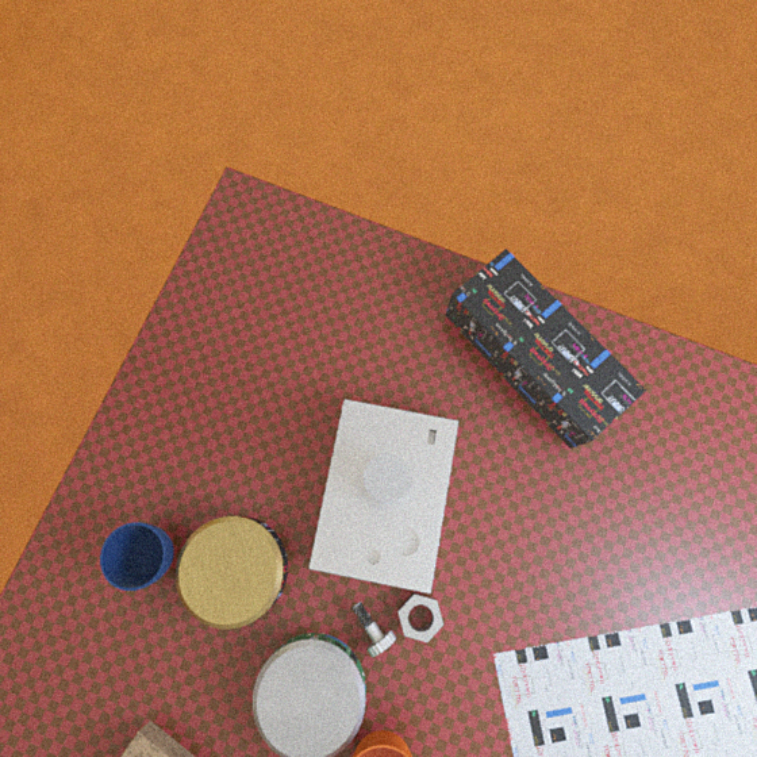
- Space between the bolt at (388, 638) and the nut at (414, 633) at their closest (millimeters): 7 millimeters
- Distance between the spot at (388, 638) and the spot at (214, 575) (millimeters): 146 millimeters
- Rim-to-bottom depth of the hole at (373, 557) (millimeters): 6 millimeters
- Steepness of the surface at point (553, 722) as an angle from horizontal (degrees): 0°
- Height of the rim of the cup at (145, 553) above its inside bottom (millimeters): 36 millimeters
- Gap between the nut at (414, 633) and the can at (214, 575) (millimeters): 95 millimeters
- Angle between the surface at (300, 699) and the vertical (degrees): 90°
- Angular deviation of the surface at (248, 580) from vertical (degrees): 90°
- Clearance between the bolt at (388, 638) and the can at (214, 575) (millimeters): 58 millimeters
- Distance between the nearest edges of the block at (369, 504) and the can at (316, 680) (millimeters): 50 millimeters
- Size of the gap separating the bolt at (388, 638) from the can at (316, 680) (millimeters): 11 millimeters
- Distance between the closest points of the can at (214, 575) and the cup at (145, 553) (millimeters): 6 millimeters
